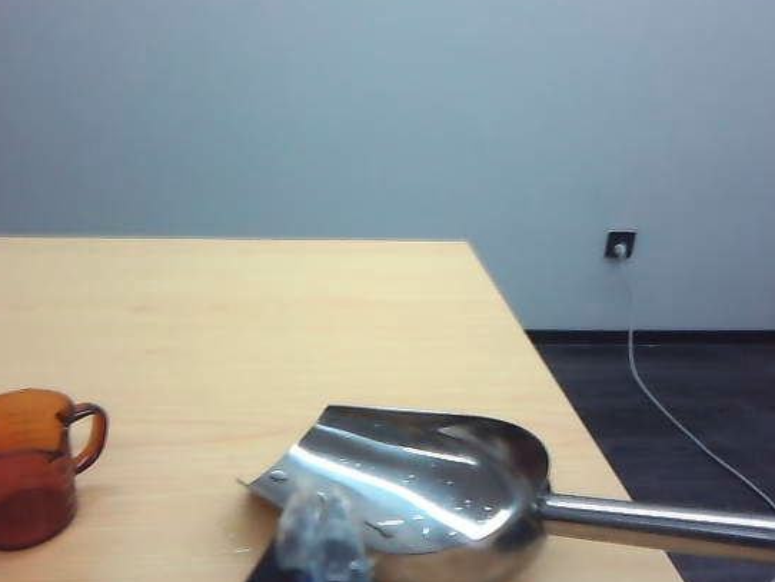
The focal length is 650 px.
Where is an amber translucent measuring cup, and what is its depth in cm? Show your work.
Pixel: (7, 439)
Opposite edges: (12, 391), (59, 531)
Apparent size = sqrt((59 - 12)**2 + (531 - 391)**2) = 148 px
Actual size ~ 7.7 cm
Depth = focal length * actual size / apparent size = 650 * 7.7 / 148 = 33.8 cm
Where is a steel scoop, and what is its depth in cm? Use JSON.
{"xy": [449, 494], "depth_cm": 34.5}
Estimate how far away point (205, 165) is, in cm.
181.1
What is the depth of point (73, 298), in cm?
60.2
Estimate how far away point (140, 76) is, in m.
1.711
